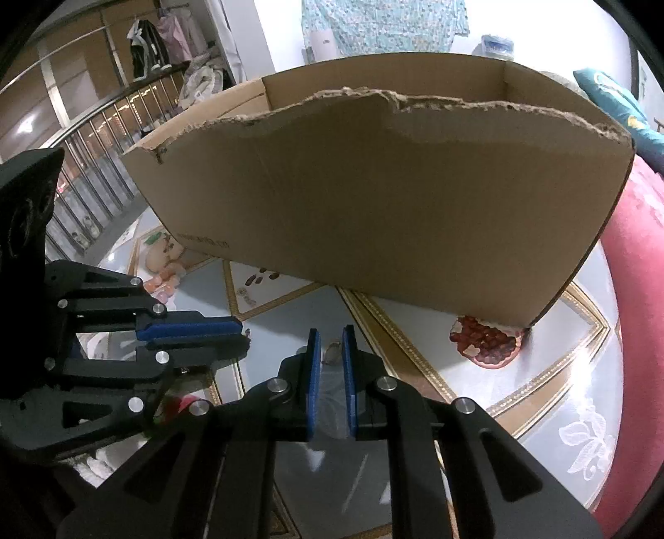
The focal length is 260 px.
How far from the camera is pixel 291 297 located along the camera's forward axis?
0.533 ft

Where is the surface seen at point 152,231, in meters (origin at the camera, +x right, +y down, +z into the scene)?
(-0.233, -0.056, 0.275)

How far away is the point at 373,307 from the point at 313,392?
0.075m

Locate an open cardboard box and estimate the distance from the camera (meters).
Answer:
[394, 207], 0.090 meters

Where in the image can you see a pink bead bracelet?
[166,286]

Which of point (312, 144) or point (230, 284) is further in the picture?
point (230, 284)

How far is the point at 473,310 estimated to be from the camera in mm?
119

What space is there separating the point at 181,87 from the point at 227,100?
281.3cm

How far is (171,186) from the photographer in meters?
0.140

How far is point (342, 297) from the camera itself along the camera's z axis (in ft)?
0.507

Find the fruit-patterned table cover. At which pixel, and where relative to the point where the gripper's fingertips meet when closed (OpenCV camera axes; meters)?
[477, 373], offset (0.075, 0.014, -0.023)

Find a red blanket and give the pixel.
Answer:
(639, 332)

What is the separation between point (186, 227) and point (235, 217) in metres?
0.075

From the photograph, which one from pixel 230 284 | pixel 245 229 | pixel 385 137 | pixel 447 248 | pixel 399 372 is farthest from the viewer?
pixel 230 284

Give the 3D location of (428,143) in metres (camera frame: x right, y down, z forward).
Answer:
(0.029, -0.038, 0.064)

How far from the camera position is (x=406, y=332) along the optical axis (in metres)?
0.131

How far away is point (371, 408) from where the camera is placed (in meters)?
0.073

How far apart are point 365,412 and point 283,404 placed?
27 millimetres

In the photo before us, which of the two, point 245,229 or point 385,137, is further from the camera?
point 245,229

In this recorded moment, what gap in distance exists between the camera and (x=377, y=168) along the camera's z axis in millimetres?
79

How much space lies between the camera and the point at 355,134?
2.80 inches
